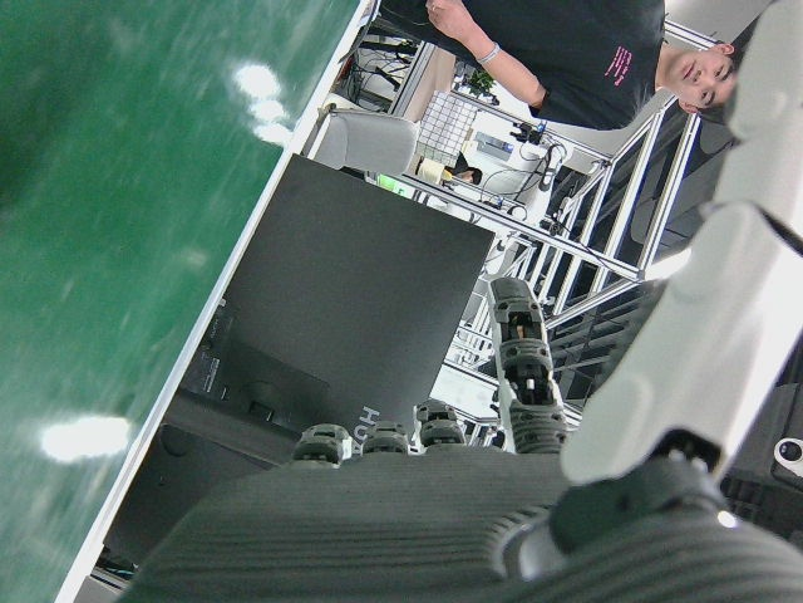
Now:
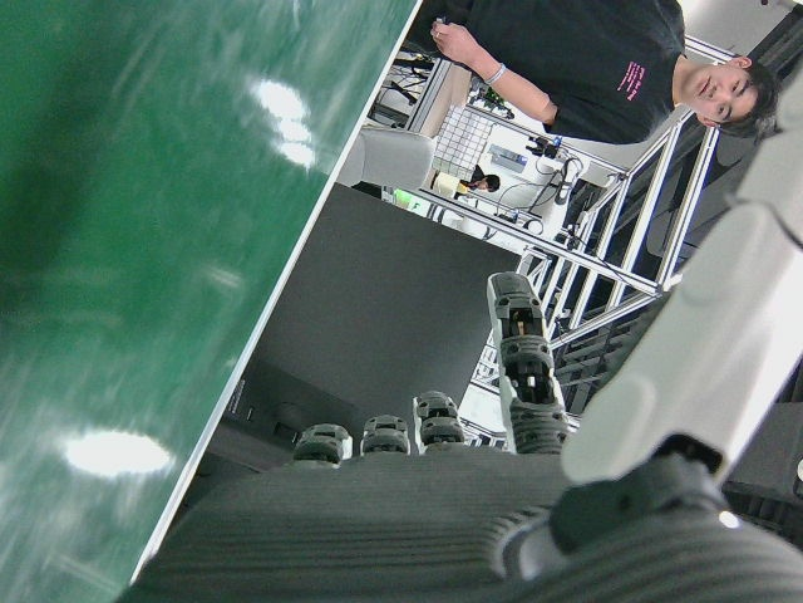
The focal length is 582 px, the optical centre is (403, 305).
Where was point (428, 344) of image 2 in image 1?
[404, 323]
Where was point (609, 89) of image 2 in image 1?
[597, 74]
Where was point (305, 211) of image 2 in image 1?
[266, 173]
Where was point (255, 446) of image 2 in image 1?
[228, 425]
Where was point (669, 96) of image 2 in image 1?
[652, 82]
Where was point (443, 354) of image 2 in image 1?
[419, 333]
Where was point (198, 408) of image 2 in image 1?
[153, 372]
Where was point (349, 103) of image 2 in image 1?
[310, 61]
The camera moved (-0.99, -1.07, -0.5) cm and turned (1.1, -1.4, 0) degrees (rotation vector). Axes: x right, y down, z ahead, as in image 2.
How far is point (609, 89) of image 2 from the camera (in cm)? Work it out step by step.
Same point in image 1: (597, 74)
Lens distortion: small
Without the rotation = (597, 74) rotated by (-1.1, 1.4, 0) degrees = (611, 85)
Shift in y = 85 - 89 = -4 px, too small to triangulate
Estimated depth ≈ 160.6 cm
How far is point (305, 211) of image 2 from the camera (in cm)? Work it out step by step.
Same point in image 1: (266, 173)
Lens distortion: small
Without the rotation = (266, 173) rotated by (-1.1, 1.4, 0) degrees = (281, 185)
Shift in y = 185 - 211 = -26 px
Pixels from centre = 185 - 305 = -120 px
Depth = (focal length × move down - pixels from centre × move ahead) / shift = (582 × (-1.07) - (-120) × (-0.5)) / (-26) = (-622.74 - 60) / (-26) = -682.74 / (-26) = 26.3 cm
